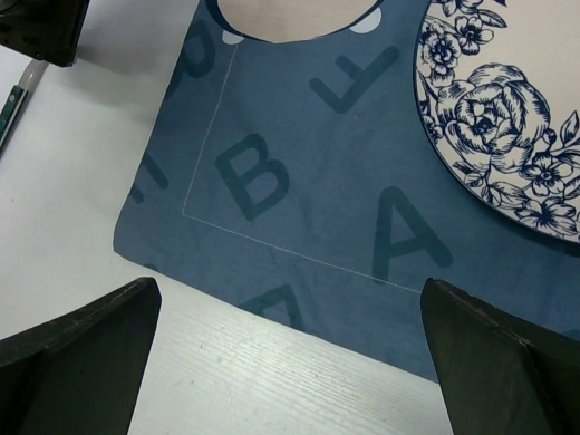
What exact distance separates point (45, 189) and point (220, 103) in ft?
0.58

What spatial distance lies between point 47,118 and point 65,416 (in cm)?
37.0

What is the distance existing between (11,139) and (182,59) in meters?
0.19

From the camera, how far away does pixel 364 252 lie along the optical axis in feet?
0.92

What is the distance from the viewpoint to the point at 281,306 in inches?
11.59

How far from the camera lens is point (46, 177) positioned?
38.1 centimetres

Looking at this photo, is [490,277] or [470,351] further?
[490,277]

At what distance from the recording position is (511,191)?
249 millimetres

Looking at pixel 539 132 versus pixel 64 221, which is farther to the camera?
pixel 64 221

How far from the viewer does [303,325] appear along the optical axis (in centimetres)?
28.8

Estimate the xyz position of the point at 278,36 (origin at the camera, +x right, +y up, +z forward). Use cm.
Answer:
(-0.9, 13.3, 32.5)

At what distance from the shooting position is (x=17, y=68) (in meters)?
0.41

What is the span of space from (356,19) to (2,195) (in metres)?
0.34

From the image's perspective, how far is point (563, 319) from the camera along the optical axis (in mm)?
241

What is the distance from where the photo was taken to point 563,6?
0.853 ft

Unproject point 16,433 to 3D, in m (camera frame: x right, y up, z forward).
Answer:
(-0.047, -0.037, 0.073)

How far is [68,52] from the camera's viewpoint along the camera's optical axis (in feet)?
1.01

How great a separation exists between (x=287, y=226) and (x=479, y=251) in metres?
0.12

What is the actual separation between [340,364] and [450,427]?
0.07 metres

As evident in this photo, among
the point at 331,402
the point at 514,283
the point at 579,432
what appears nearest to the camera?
the point at 579,432

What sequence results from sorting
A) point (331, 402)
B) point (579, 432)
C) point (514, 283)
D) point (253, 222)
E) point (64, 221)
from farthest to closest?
point (64, 221)
point (253, 222)
point (331, 402)
point (514, 283)
point (579, 432)

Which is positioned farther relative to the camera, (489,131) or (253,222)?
(253,222)

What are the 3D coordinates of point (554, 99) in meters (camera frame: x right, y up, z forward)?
(0.153, 0.068, 0.254)
